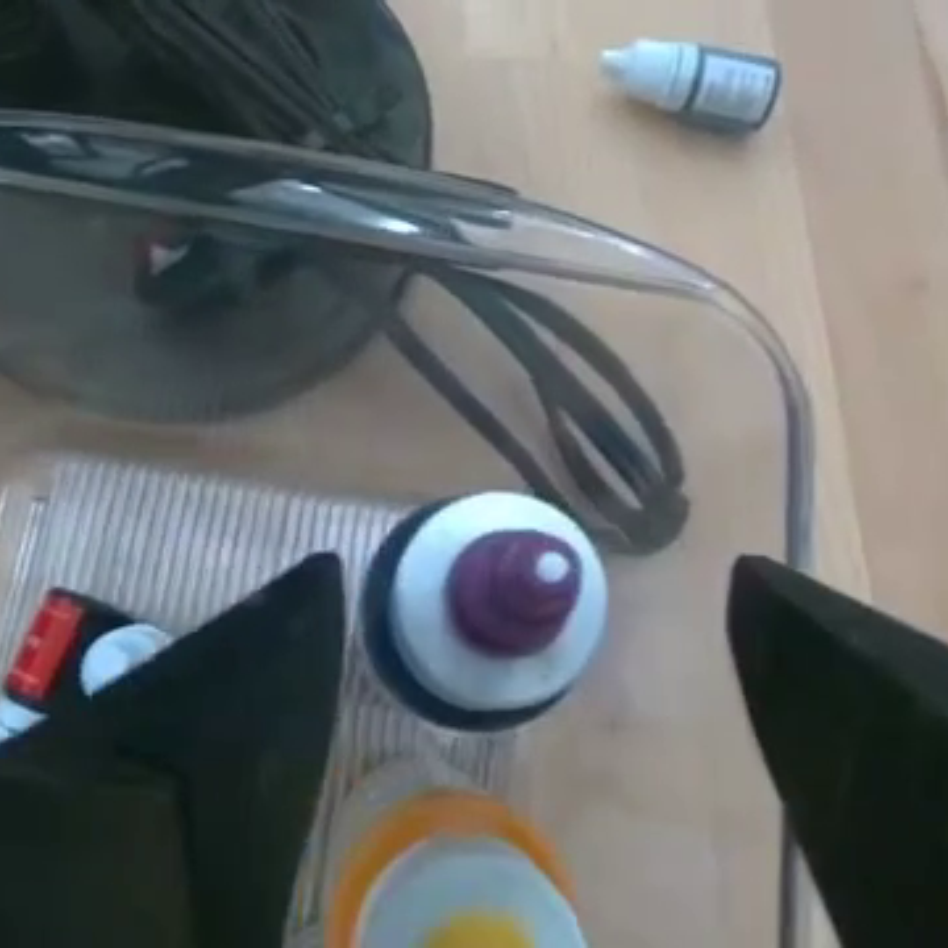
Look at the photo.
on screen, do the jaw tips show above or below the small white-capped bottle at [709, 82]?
Below.
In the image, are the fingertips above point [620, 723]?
Yes.
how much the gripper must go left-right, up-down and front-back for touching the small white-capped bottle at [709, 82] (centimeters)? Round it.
Right 6 cm, up 7 cm, forward 16 cm.
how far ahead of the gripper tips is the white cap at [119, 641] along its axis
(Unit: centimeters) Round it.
5 cm.
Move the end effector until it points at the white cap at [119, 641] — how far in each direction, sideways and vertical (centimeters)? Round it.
Left 7 cm, down 3 cm.
